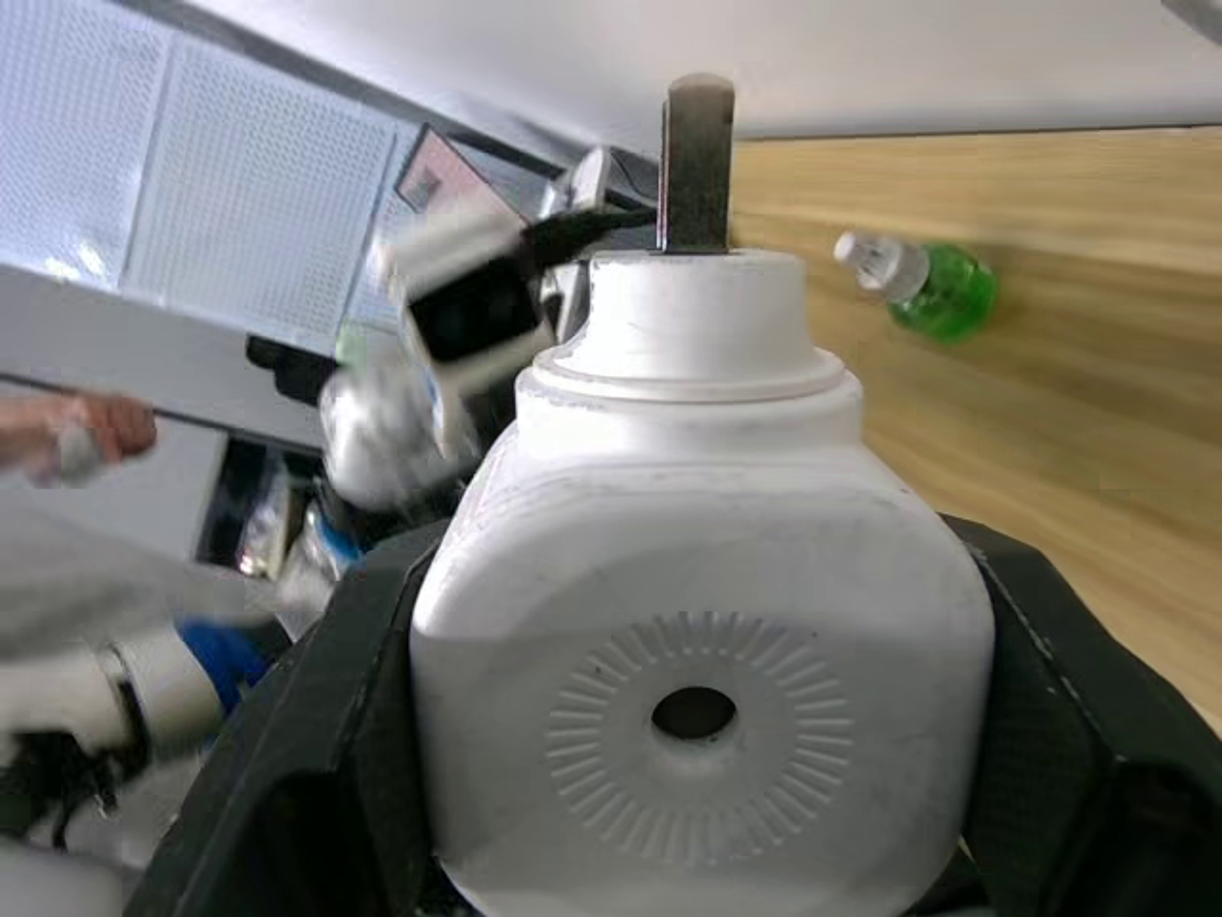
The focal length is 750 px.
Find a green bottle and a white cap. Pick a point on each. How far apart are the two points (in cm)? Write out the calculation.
Green bottle: at (940, 291), depth ≈ 34.9 cm
White cap: at (892, 266), depth ≈ 34.1 cm
Gap in the image plane ≈ 2.7 cm
Depth gap = 34.9 − 34.1 = 0.8 cm
Distance = √(gap in the image plane² + depth gap²) = √(2.7² + 0.8²) = 2.8 cm
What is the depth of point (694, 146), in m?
0.08
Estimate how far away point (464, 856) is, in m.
0.07
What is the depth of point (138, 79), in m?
1.11
